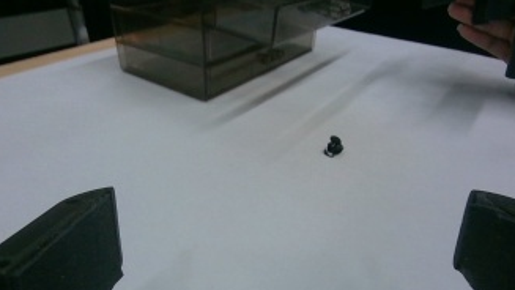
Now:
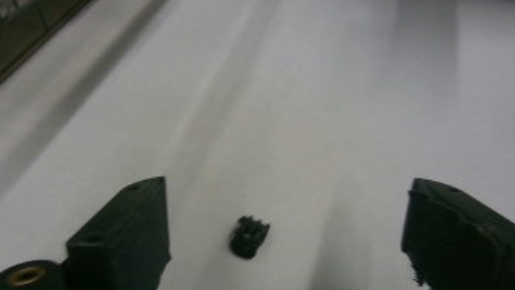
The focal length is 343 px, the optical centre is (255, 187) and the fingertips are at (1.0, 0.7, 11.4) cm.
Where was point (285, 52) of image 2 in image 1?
[370, 99]
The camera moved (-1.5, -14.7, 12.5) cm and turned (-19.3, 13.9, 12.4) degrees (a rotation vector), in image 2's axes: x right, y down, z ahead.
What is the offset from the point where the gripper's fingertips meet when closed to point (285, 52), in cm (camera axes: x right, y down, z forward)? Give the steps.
Match in image 1: (370, 99)
Lens distortion: small
With the camera's turn undone = (370, 99) rotated by (19.3, -13.9, -12.4) degrees = (257, -51)
Shift in y = -51 - 52 = -103 px
Pixels from centre = -51 - 187 = -238 px
Depth = (focal length * move down - pixels from centre * move ahead) / shift = (343 * (-14.7) - (-238) * 12.5) / (-103) = (-5042.1 - (-2975)) / (-103) = -2067.1 / (-103) = 20.1 cm
Right of the camera = (x - centre x) * depth / focal length = (285 - 255) * 20.1 / 343 = 1.8 cm
Down from the camera = (y - centre y) * depth / focal length = (52 - 187) * 20.1 / 343 = -7.9 cm
Offset = (right, down, depth) - fingertips = (1.8, -7.9, 20.1) - (1.0, 0.7, 11.4) = (0.8, -8.6, 8.7) cm
Between the fingers? no
